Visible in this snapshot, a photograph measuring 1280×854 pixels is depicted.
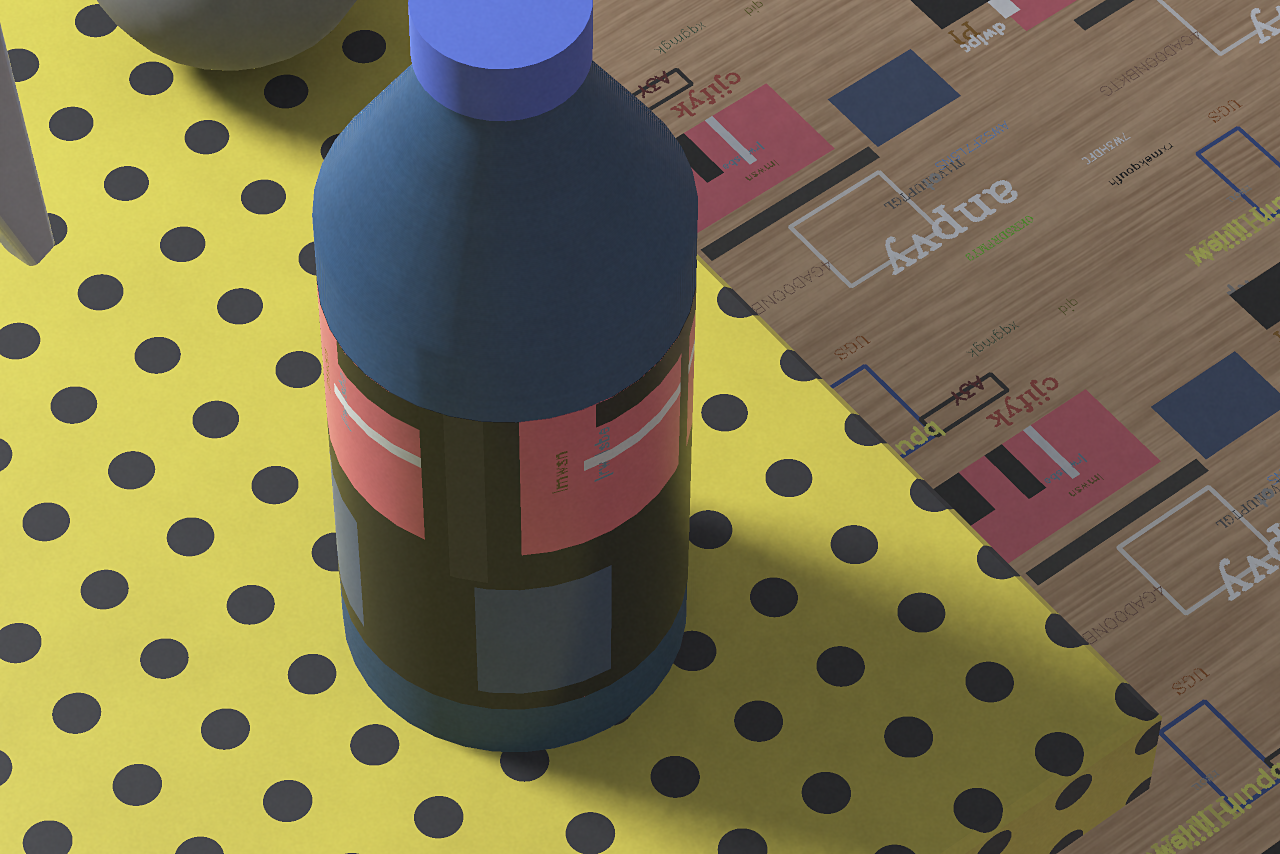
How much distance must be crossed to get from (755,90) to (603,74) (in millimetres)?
1205

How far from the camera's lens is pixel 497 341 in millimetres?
787

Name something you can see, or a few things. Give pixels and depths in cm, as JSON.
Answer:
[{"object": "bottle", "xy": [509, 379], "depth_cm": 79.2}]

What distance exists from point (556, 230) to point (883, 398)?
1.124m

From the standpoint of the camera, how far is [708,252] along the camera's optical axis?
6.371 ft

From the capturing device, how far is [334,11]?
3.150ft

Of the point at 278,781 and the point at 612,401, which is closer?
the point at 612,401

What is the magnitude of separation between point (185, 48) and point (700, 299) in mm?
117

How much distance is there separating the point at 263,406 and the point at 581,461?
5.33 inches

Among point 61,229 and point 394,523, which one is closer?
point 394,523

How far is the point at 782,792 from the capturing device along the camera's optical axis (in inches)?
34.74

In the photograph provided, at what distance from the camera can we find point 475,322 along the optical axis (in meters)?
0.785

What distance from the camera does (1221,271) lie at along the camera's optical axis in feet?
6.359

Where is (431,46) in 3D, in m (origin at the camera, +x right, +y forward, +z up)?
(-0.034, 0.758, 0.061)

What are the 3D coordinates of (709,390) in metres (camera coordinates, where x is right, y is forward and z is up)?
(0.014, 0.938, 0.007)

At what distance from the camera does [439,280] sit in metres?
0.784

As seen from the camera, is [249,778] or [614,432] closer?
[614,432]

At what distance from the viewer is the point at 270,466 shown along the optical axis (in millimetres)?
926
